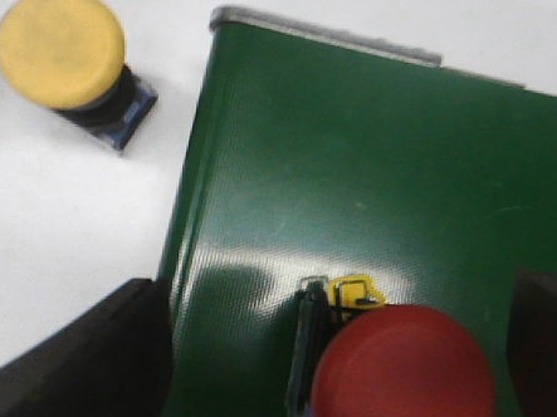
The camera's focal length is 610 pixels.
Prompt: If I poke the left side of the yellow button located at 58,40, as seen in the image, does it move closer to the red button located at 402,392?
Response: yes

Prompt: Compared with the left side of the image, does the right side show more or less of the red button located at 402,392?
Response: more

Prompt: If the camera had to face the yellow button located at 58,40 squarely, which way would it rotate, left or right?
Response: left

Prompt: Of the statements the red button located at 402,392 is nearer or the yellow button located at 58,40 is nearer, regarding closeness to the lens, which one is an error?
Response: the yellow button is nearer

